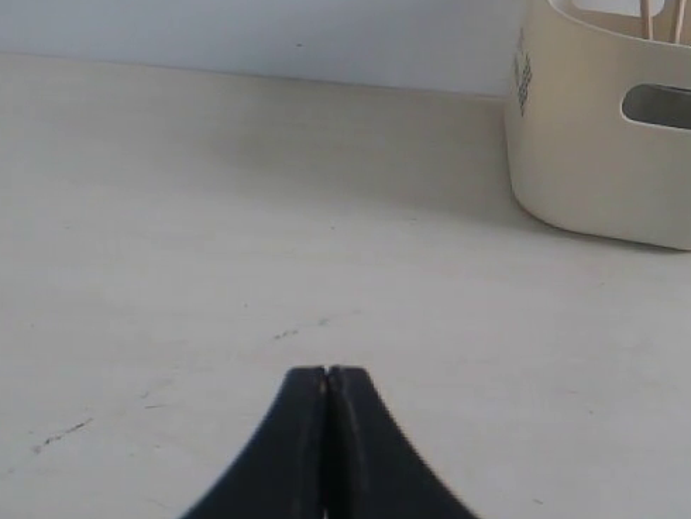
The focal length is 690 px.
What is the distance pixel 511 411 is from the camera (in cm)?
35.5

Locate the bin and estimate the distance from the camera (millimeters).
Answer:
[625, 186], 455 millimeters

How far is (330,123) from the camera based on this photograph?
1.954 ft

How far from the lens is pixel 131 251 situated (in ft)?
1.400

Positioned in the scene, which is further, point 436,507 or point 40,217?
point 40,217

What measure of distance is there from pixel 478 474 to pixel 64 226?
293mm

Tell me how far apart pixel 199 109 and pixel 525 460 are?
0.401m

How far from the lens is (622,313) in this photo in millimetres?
427

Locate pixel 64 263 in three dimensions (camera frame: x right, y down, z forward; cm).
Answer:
(-16.8, 0.2, 41.2)

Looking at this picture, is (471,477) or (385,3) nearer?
(471,477)

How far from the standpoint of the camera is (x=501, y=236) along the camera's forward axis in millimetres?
481

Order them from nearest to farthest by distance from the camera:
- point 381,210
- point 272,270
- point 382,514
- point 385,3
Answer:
point 382,514 → point 272,270 → point 381,210 → point 385,3

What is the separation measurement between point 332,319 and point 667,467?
181 mm

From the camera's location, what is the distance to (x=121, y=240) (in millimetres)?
435

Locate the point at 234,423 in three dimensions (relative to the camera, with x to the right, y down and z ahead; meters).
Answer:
(-0.053, 0.078, 0.332)

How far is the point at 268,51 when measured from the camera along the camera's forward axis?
25.55 inches

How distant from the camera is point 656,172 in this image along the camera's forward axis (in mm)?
444

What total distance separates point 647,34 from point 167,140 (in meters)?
0.368
